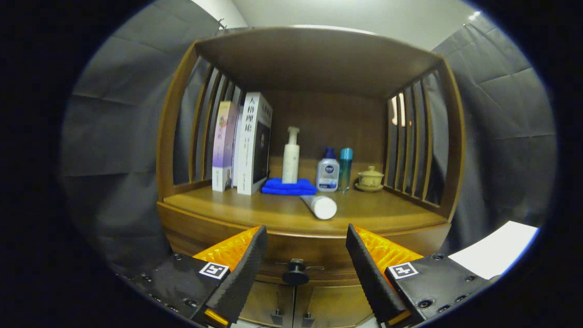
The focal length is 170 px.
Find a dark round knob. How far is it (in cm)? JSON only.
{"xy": [295, 274], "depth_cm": 17.9}
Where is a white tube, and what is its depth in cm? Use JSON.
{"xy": [320, 206], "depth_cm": 25.2}
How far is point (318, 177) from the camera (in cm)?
46.0
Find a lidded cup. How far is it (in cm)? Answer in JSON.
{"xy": [370, 179], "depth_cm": 46.6}
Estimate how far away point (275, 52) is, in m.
0.305
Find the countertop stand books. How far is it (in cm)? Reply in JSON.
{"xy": [244, 143], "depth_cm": 35.8}
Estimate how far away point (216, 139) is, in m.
0.347
